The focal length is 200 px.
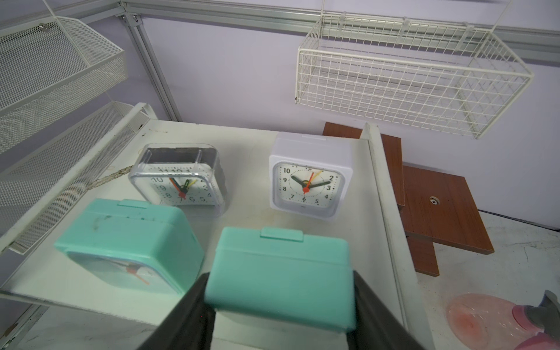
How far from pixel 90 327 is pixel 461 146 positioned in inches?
34.78

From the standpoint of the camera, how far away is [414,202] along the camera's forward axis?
0.380 m

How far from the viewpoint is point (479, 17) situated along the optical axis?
30.1cm

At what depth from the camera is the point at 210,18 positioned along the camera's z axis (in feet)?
1.410

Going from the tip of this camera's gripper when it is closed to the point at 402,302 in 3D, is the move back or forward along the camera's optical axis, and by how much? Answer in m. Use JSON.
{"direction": "forward", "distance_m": 0.025}

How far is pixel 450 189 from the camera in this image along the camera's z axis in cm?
39.9

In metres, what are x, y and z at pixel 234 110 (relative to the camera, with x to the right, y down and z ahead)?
(-0.133, -0.173, 0.608)

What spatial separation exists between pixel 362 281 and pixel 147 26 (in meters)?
0.701

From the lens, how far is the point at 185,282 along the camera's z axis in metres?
0.130

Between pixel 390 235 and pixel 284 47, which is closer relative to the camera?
pixel 390 235

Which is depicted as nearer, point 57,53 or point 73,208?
point 73,208

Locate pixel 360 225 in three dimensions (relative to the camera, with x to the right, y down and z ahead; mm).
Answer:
(73, 45, 172)

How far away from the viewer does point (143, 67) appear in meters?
0.580

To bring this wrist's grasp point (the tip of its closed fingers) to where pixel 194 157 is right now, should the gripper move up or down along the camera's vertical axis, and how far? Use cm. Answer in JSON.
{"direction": "up", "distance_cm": 6.0}

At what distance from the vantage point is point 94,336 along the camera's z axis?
394 millimetres

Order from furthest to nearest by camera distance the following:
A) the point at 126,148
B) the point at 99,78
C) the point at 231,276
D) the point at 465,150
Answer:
the point at 465,150 → the point at 99,78 → the point at 126,148 → the point at 231,276

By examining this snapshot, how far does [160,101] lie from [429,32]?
728 millimetres

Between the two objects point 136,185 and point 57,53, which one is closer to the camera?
point 136,185

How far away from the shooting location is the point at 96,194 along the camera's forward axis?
0.195m

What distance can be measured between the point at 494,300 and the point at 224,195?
19.39 inches

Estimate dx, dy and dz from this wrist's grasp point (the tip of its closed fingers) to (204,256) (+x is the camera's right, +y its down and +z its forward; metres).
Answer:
(-0.058, 0.013, 0.060)

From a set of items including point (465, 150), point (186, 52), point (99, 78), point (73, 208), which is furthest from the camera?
point (186, 52)

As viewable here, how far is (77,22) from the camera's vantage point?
36.0 cm

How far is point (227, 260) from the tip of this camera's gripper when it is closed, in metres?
0.031

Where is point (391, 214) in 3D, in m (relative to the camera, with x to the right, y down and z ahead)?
(0.090, 0.032, 0.154)

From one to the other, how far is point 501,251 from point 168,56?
99.1 cm

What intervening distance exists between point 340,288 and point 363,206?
0.123 metres
